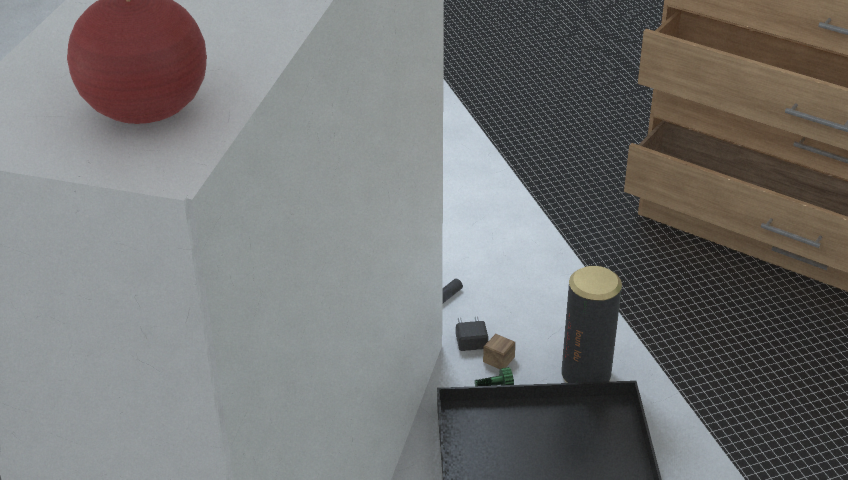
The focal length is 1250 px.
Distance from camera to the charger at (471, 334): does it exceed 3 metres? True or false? false
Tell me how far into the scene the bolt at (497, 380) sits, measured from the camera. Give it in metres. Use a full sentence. Measured from the camera, the bolt at (497, 380) is 1.32 metres away.
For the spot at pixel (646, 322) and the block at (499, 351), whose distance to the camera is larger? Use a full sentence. Out of the spot at pixel (646, 322) and the block at (499, 351), the one further from the camera is the spot at pixel (646, 322).
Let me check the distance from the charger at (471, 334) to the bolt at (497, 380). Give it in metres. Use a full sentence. The Euclidean distance from the charger at (471, 334) to the bolt at (497, 380) measures 0.07 metres.
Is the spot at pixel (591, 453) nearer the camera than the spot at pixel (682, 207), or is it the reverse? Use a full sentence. Of the spot at pixel (591, 453) and the spot at pixel (682, 207), the one in front from the camera's view is the spot at pixel (591, 453).
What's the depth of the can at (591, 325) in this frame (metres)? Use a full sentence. Along the camera's viewing axis, the can at (591, 325) is 1.27 metres out.
